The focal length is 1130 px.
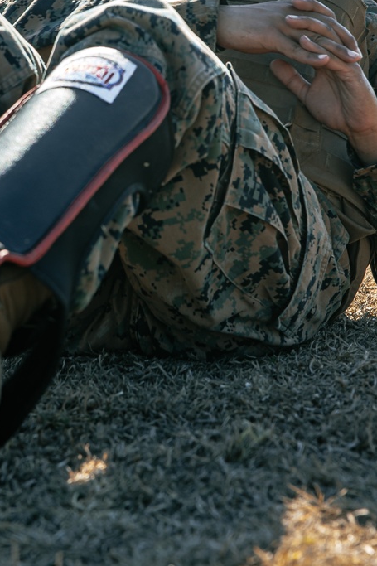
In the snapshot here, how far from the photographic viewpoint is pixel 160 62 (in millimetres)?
1509

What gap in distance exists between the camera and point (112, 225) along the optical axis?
1.44 m

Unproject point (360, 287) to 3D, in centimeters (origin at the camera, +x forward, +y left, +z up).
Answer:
(262, -39, -1)

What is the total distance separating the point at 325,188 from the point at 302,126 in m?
0.12

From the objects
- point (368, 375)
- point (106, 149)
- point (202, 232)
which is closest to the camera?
point (106, 149)

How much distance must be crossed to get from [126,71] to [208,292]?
451 millimetres

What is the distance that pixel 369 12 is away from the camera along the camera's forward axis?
2.08 m

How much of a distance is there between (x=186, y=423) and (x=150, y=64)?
23.4 inches

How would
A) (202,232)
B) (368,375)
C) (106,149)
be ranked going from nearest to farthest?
(106,149)
(202,232)
(368,375)

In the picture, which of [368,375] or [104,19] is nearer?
[104,19]

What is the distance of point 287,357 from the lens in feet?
6.80

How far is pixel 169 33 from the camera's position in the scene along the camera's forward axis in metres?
1.53

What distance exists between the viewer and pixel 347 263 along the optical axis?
214 cm

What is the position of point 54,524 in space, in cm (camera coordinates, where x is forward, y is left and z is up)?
(148, 17, -31)

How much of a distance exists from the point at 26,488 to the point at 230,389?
46cm

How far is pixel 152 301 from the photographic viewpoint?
1911mm

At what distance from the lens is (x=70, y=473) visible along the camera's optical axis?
64.5 inches

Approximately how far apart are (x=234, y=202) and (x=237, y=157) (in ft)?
0.23

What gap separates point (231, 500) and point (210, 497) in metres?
0.03

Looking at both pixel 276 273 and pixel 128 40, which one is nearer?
pixel 128 40

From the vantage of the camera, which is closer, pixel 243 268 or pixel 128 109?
pixel 128 109

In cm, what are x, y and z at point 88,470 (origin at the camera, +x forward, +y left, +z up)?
(165, 14, -27)

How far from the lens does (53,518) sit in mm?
1503
